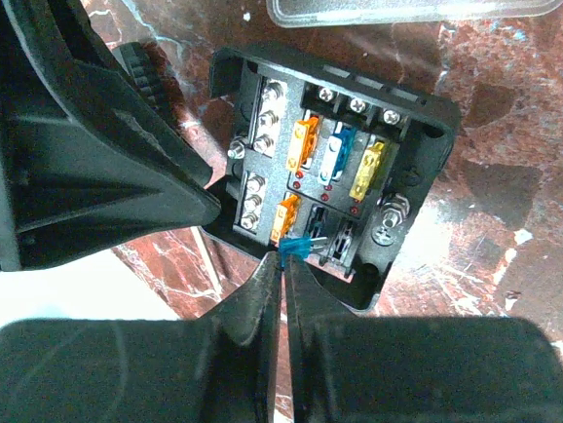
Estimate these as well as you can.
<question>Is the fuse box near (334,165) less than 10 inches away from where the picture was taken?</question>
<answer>yep</answer>
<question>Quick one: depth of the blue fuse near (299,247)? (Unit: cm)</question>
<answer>14.8 centimetres</answer>
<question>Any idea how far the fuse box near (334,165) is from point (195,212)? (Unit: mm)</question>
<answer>62 millimetres</answer>
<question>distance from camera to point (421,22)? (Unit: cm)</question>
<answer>12.9 centimetres</answer>
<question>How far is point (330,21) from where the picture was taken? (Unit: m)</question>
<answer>0.123 metres</answer>
